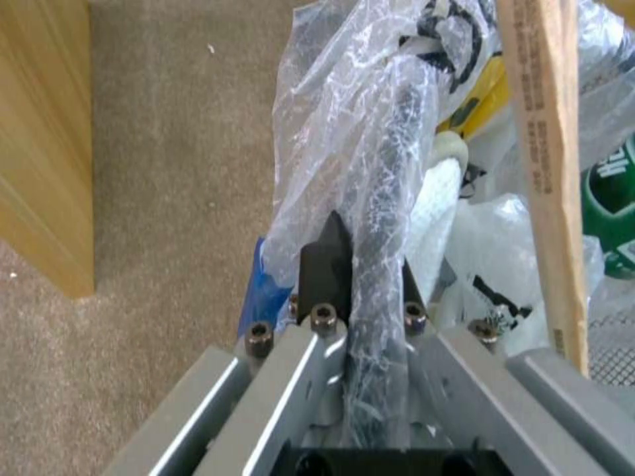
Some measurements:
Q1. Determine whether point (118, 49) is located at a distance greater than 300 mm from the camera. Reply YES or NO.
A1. YES

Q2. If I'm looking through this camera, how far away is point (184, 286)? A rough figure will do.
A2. roughly 383 mm

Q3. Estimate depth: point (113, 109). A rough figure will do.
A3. roughly 449 mm

